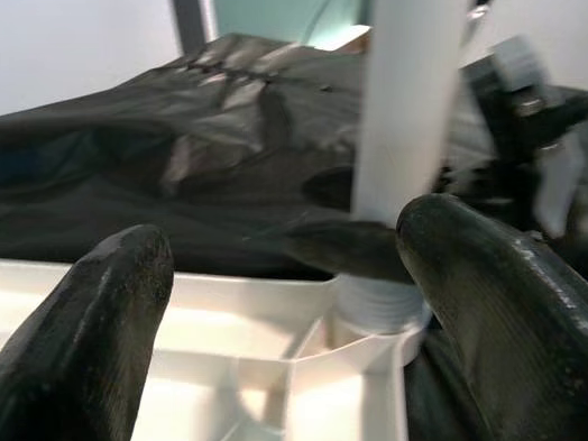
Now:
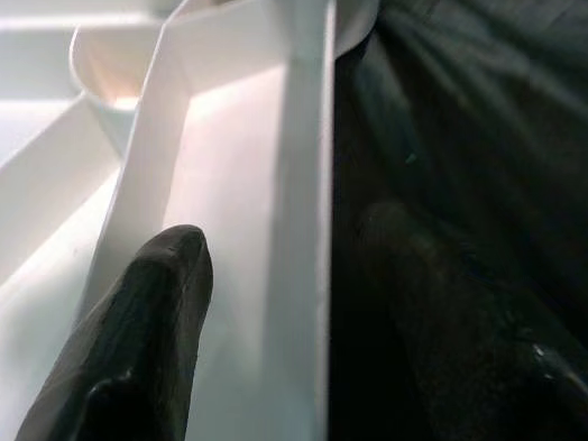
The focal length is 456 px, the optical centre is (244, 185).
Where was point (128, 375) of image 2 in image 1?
on the gripper
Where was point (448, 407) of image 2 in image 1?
on the gripper
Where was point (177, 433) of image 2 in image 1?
on the gripper
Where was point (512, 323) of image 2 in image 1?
on the gripper
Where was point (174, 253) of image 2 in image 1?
on the gripper
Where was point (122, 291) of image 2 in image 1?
on the gripper
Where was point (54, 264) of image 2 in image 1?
out of view
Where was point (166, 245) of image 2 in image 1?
on the gripper
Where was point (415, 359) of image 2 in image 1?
on the gripper
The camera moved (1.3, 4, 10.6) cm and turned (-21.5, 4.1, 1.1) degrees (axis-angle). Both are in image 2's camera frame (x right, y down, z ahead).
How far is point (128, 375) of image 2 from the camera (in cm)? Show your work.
Same point in image 1: it moves with the camera, so can't triangulate
Estimated depth ~ 5.7 cm
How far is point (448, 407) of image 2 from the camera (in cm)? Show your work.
Same point in image 1: it moves with the camera, so can't triangulate
Estimated depth ~ 6.8 cm
